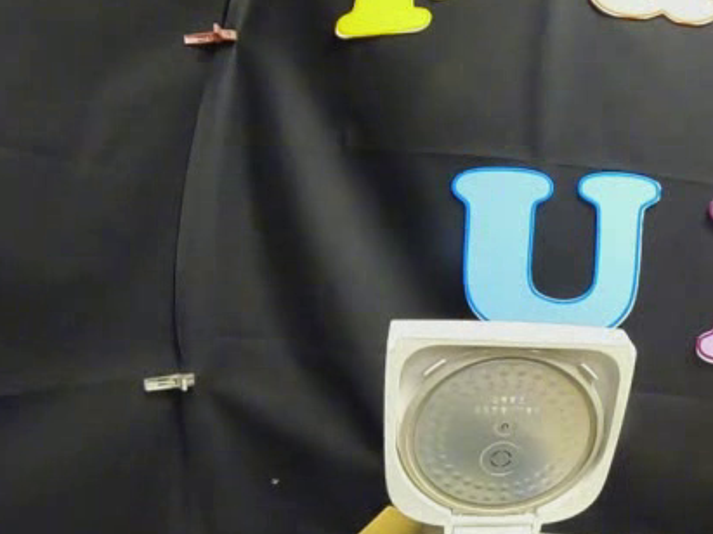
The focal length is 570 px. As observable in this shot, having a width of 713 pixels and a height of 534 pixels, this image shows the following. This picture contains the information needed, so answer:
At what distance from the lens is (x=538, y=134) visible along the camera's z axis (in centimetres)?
86.0

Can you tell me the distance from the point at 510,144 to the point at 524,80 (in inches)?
5.35

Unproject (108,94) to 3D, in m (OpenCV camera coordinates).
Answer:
(-0.439, -0.346, 0.857)

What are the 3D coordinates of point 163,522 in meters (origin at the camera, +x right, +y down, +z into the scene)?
(-0.395, 0.530, 0.916)

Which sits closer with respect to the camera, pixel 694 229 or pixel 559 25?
pixel 694 229

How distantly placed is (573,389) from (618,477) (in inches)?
17.54

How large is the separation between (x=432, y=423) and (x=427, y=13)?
0.834 m

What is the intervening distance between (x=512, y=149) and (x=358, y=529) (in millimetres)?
851

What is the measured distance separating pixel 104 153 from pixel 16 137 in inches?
7.09

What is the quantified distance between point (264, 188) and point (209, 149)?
152 mm

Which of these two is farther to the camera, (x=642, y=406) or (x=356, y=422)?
(x=356, y=422)

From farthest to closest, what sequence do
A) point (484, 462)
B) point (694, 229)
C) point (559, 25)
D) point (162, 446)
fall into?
point (162, 446) → point (559, 25) → point (694, 229) → point (484, 462)

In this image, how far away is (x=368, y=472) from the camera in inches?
38.14

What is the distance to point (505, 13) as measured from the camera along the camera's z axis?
0.885 m

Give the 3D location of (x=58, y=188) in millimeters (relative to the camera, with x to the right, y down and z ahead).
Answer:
(-476, -155, 785)

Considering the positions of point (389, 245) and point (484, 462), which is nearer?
point (484, 462)

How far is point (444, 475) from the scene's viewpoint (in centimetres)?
52.8

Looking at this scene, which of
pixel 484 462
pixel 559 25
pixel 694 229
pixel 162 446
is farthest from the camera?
pixel 162 446

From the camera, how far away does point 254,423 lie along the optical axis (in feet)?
3.298

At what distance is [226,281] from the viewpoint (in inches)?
40.38

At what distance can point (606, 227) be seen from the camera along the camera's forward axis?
2.670ft

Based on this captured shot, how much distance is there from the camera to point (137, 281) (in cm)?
93.3

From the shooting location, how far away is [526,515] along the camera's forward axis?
523 mm
